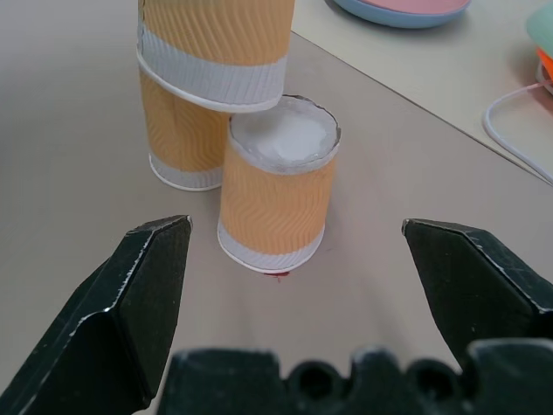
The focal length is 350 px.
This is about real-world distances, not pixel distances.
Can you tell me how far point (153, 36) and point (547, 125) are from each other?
37.2 cm

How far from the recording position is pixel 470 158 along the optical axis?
0.300 meters

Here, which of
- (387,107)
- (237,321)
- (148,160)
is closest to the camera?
(237,321)

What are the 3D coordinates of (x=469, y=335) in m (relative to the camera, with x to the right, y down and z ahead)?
(0.042, 0.027, 0.074)

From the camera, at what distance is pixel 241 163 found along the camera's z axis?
6.57 inches

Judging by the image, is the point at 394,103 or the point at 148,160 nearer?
the point at 148,160

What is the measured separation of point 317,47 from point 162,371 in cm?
39.1

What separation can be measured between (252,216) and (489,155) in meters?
0.238

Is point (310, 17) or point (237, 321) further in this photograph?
point (310, 17)

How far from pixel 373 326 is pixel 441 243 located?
0.130 m

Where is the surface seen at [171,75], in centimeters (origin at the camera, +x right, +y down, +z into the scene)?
(-4.9, -6.2, 16.0)

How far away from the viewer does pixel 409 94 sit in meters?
0.349

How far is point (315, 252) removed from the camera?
8.86 inches

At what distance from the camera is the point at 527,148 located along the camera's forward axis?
1.034 feet

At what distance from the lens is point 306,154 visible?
0.167 metres

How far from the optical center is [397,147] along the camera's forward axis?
300 mm

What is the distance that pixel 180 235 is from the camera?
0.093 m

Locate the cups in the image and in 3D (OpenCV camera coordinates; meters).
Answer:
(275, 195), at (-0.001, -0.006, 0.174)
